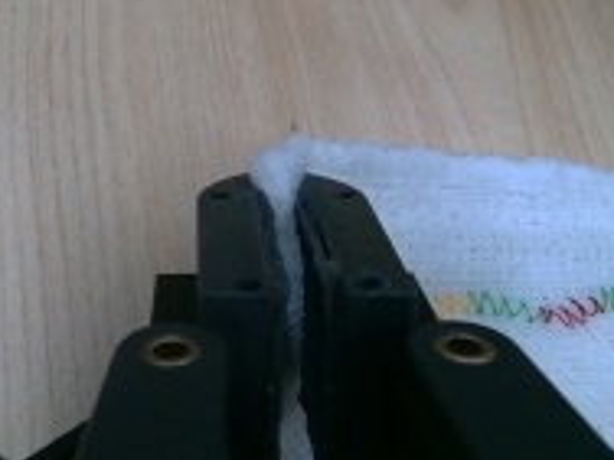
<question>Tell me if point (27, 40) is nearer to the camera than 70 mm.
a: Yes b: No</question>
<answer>b</answer>
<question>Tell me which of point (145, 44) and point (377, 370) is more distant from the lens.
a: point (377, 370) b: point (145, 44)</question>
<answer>b</answer>
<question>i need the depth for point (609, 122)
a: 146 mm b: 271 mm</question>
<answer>a</answer>
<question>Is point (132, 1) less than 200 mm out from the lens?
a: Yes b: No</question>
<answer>a</answer>
